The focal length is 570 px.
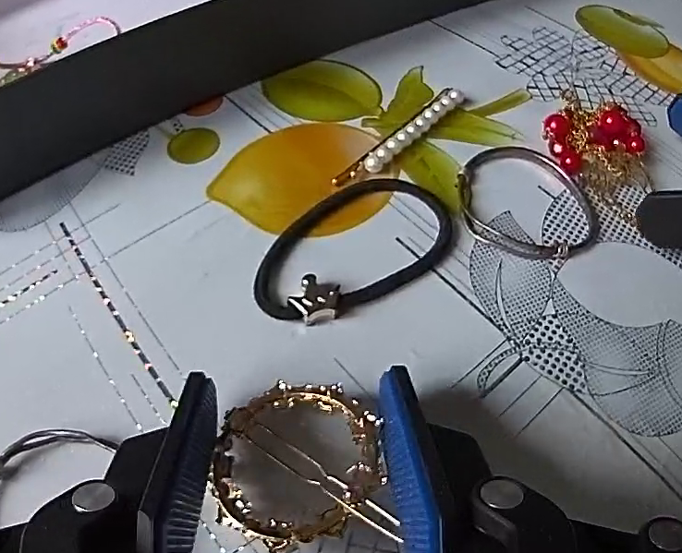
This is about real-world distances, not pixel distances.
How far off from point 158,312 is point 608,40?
248 millimetres

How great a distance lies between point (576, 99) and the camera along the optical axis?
0.215 metres

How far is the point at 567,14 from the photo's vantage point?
0.868ft

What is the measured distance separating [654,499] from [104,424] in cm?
13.8

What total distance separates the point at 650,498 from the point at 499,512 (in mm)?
75

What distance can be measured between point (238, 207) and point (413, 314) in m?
0.064

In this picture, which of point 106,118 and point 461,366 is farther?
point 106,118

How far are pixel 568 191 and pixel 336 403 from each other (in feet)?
0.358

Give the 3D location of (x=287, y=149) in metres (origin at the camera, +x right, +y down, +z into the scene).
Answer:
(-0.018, -0.043, 0.191)

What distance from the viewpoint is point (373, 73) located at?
22.1 centimetres

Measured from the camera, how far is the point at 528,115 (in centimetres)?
20.6

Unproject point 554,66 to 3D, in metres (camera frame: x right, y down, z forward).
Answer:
(0.097, -0.093, 0.230)

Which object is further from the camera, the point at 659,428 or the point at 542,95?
the point at 542,95

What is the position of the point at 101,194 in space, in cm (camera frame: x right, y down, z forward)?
(-8.0, -2.7, 17.7)

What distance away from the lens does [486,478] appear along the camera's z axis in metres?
0.080

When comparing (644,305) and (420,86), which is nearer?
(644,305)

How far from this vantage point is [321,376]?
14.0 cm

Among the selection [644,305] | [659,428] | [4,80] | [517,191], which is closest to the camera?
[659,428]

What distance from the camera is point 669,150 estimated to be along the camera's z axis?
19.8 centimetres

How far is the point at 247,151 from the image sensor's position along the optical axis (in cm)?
19.0

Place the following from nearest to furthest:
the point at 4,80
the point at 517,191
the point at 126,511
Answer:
the point at 126,511, the point at 517,191, the point at 4,80

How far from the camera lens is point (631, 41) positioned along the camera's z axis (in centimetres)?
25.1

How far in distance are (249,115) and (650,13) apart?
25.2 cm
